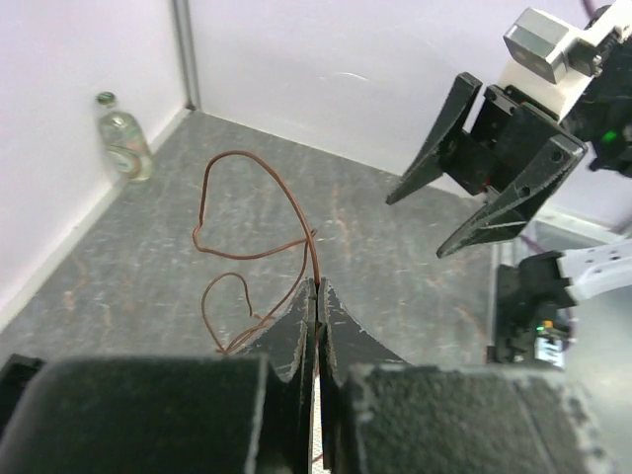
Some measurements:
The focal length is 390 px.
Can you tell me whether point (495, 151) or point (292, 23) is closer to the camera? Point (495, 151).
If I'm looking through this camera, how far away is point (347, 82) in millimetres? 772 millimeters.
Estimate depth: point (266, 87). Report lengths in millimetres. 835 millimeters.
What is the true 3D distance from point (266, 87) to point (224, 252) in millimetres? 389 millimeters.
How far from the camera would you say point (177, 80) is in millimetres? 838 millimeters.
Give an estimate of the distance between point (495, 151) and point (204, 142). Report lengths in millimetres. 649 millimeters.
Verify: point (224, 252) has smaller depth from the camera than point (204, 142). Reply YES or NO. YES.
